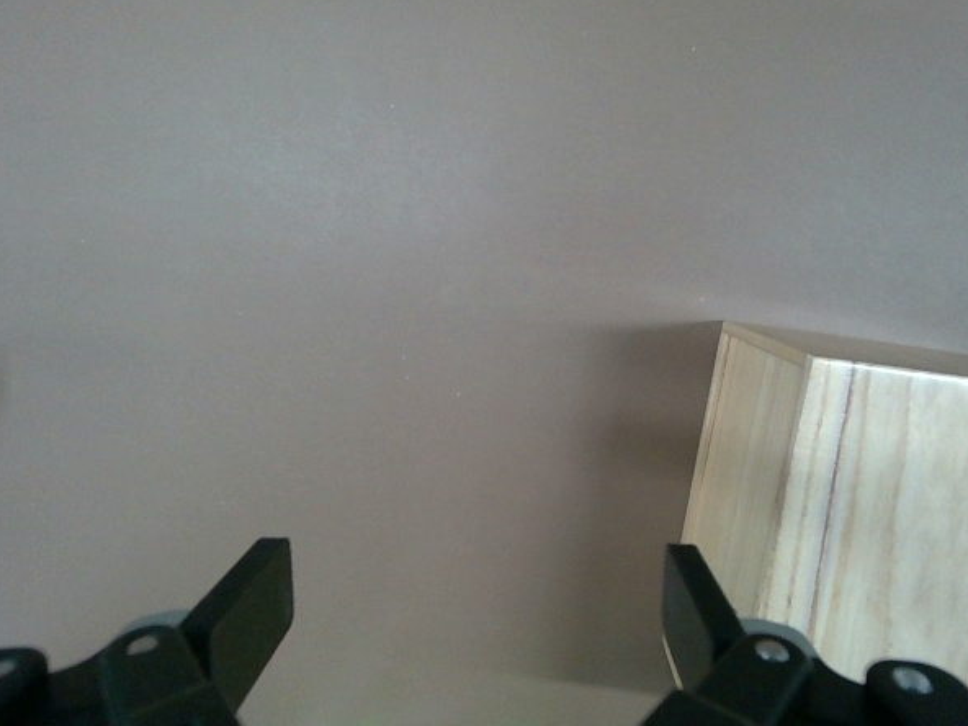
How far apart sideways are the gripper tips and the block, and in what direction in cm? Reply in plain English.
24.3 centimetres right to line up with the block.
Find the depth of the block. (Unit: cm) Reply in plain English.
Depth: 42.4 centimetres.
